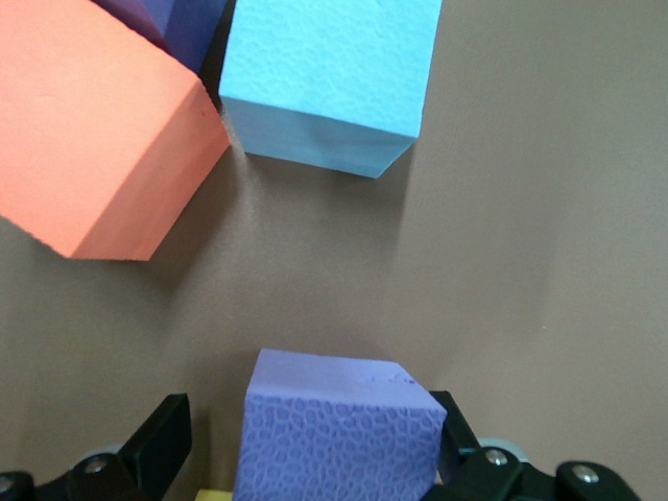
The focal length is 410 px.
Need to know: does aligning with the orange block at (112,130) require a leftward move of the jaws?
yep
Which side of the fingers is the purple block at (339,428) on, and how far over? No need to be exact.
right 1 cm
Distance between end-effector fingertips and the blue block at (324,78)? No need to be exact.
12 cm
